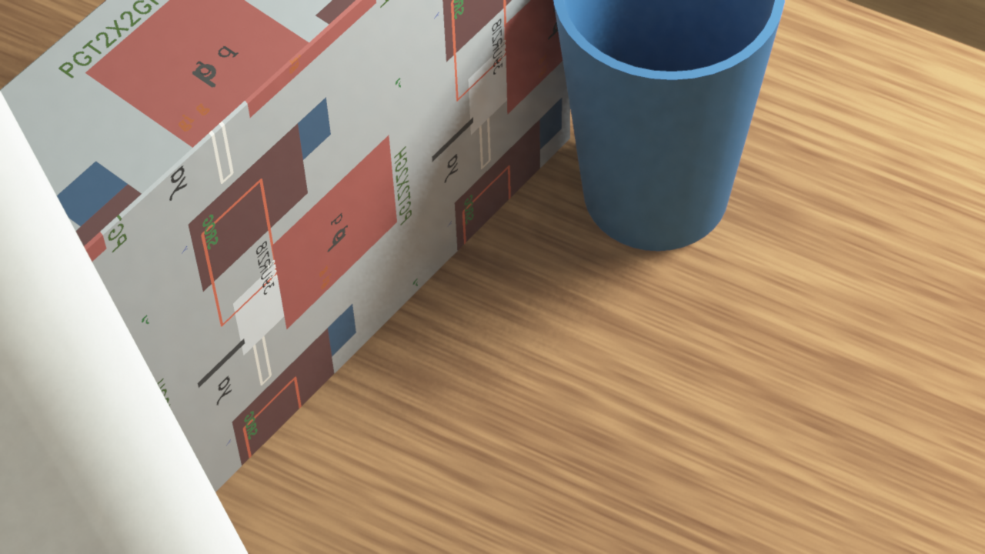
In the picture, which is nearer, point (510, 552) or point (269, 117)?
point (269, 117)

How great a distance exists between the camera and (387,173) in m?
0.715

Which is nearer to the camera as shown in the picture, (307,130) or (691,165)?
(307,130)

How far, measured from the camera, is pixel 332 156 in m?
0.680

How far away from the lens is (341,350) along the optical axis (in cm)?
75.8

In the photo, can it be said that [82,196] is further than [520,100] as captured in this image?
No

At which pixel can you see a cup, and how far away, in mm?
[661, 120], 716 mm

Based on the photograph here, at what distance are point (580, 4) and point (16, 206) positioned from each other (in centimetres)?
43.4

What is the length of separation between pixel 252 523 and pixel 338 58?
0.162 m

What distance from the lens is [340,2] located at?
2.110 feet

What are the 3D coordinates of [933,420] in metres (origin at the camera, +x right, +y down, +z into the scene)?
(0.139, 0.045, 0.750)

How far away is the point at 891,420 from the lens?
75.0 cm

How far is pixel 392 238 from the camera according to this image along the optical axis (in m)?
0.743

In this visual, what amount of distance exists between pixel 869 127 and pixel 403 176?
181mm

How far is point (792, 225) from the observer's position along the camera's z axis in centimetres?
79.3

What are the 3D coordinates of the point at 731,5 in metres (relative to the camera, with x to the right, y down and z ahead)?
(0.075, -0.085, 0.750)

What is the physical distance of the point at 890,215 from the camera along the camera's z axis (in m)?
0.794

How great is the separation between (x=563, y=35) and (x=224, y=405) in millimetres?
150
